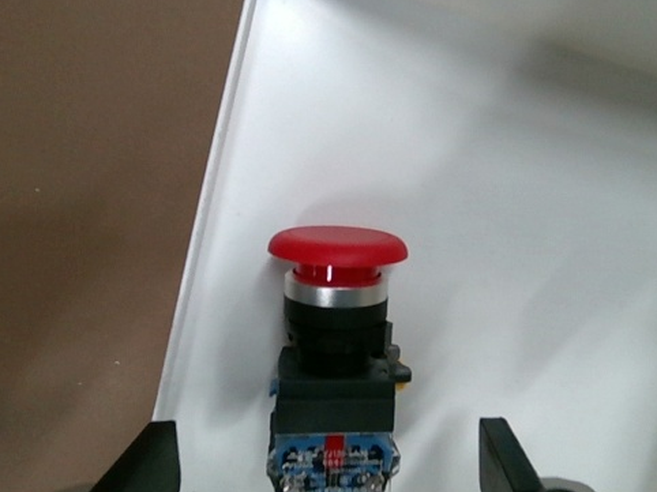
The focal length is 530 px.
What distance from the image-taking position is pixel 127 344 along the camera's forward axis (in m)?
0.323

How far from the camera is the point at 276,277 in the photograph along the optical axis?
180 millimetres

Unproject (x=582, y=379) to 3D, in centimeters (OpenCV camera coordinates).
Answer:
(9.5, 5.0, 19.1)

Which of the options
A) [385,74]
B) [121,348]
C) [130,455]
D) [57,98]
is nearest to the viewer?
[130,455]

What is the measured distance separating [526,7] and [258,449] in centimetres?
16.9

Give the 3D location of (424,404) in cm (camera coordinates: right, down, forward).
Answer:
(3.5, 5.8, 19.2)

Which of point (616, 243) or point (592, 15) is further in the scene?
point (616, 243)

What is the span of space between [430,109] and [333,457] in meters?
0.116

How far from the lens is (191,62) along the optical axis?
302 millimetres

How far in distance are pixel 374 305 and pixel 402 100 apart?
0.071 metres

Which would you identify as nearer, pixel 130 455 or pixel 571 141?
pixel 130 455

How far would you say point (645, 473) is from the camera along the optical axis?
0.190 metres

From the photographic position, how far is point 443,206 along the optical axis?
0.182 meters

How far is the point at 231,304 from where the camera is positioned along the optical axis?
181 millimetres

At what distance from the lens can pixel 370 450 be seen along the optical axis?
0.503 feet

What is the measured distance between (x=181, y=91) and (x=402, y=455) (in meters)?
0.227

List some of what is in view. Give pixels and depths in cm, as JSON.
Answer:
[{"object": "button", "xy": [334, 365], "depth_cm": 15.6}]

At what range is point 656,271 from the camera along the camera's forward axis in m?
0.186
